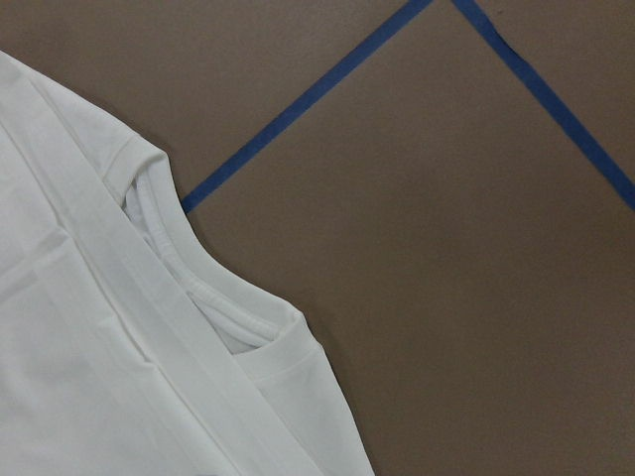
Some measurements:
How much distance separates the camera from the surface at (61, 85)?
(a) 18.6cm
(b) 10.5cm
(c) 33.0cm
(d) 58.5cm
c
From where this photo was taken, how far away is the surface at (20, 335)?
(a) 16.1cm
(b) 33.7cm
b
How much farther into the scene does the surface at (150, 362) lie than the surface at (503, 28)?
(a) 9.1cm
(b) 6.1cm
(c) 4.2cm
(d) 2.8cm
c
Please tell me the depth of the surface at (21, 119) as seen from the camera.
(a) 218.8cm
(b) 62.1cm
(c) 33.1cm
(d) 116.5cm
c
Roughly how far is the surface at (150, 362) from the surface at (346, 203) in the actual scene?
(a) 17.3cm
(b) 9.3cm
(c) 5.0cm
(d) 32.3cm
a
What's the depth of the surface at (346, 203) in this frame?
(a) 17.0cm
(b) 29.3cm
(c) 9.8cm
b
